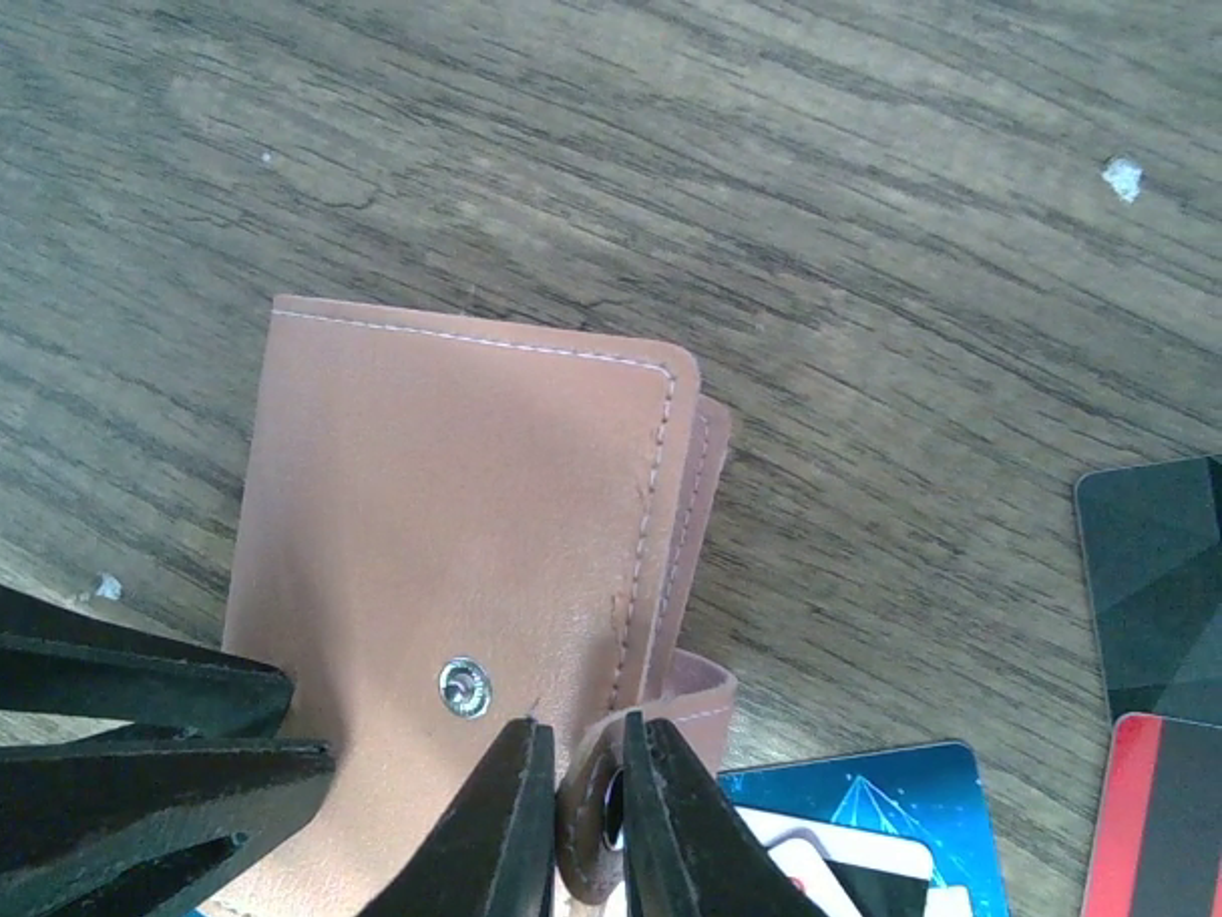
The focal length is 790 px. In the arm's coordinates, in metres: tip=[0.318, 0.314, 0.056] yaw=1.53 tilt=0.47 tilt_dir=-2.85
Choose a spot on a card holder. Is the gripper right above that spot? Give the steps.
Card holder: pixel (479, 493)
Spot straight below the gripper: (587, 765)
Error right in the picture ≈ -0.017 m
Error up in the picture ≈ 0.032 m
Picture right, in the arm's axes = (cos(yaw), sin(yaw)) = (cos(1.53), sin(1.53)) = (0.041, 0.999)
Picture up, in the arm's axes = (-sin(yaw), cos(yaw)) = (-0.999, 0.041)
Move = error right * picture right + error up * picture up = -0.017 * (0.041, 0.999) + 0.032 * (-0.999, 0.041) = (-0.033, -0.016) m
Target = tip + move = (0.318, 0.314) + (-0.033, -0.016) = (0.285, 0.298) m
Length of the move = sqrt((-0.033)^2 + (-0.016)^2) = 0.037 m
Lined up (within 0.02 m)? 0.037 >= 0.02, so no
